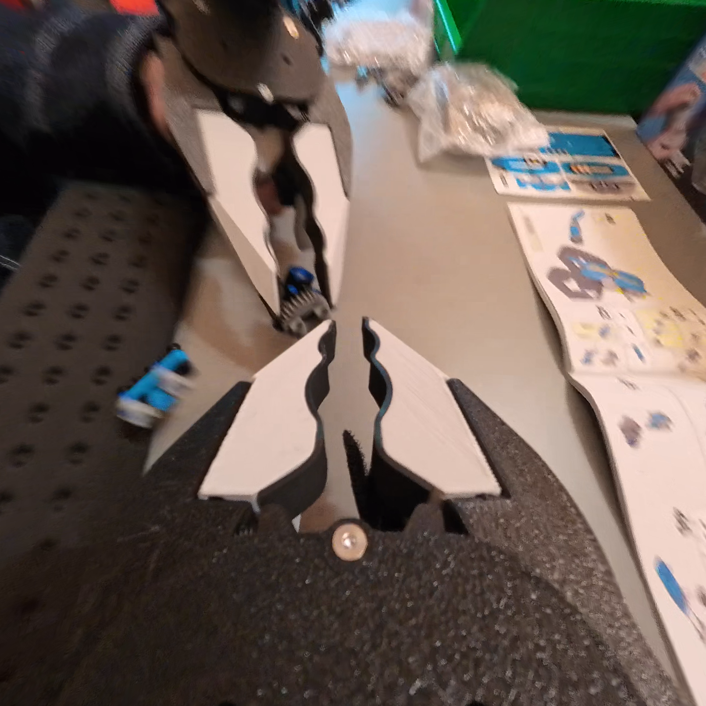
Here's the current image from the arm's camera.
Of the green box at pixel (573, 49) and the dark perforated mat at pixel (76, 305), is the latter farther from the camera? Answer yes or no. no
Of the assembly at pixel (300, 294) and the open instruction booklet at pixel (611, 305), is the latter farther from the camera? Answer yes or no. yes
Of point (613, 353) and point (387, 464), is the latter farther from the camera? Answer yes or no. no
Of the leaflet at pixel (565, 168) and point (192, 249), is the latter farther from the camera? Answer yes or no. no
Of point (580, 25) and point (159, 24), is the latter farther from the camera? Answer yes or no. no
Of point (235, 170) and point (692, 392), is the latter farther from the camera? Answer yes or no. yes
